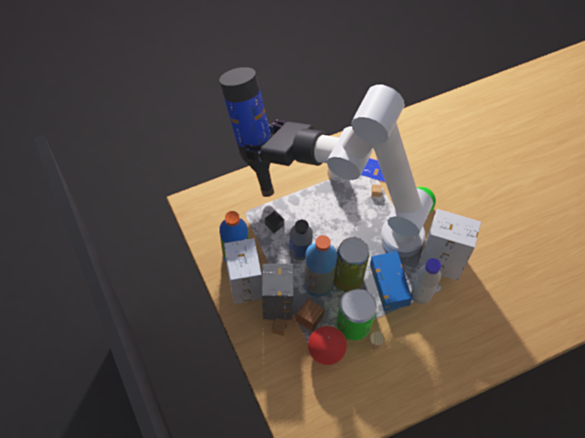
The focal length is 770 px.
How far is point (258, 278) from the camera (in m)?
1.582
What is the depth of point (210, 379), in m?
2.227
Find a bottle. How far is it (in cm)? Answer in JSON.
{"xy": [320, 266], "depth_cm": 155.8}
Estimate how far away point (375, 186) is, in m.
1.796
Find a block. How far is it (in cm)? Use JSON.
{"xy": [310, 315], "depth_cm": 161.7}
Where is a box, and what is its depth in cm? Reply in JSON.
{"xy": [243, 271], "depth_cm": 157.1}
